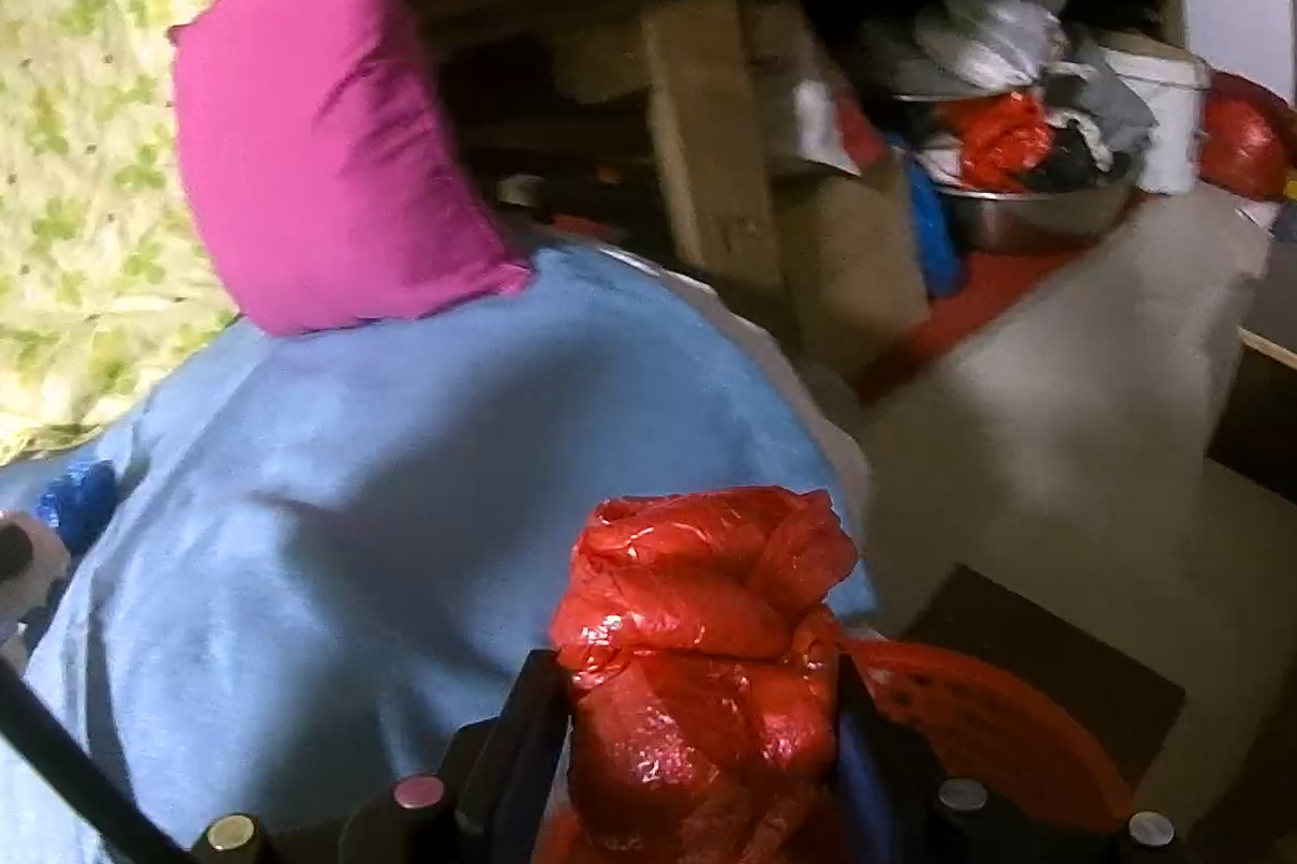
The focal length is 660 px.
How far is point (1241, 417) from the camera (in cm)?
59.2
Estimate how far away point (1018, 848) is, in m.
0.062
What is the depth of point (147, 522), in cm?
38.4
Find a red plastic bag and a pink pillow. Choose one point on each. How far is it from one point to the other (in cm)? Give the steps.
Red plastic bag: pixel (691, 625), depth ≈ 10.4 cm
Pink pillow: pixel (328, 190), depth ≈ 36.8 cm
Offset in the image plane ≈ 33.2 cm
Depth offset = 36.8 - 10.4 = 26.4 cm
Total distance = sqrt(offset in the image plane^2 + depth offset^2) = sqrt(33.2^2 + 26.4^2) = 42.4 cm
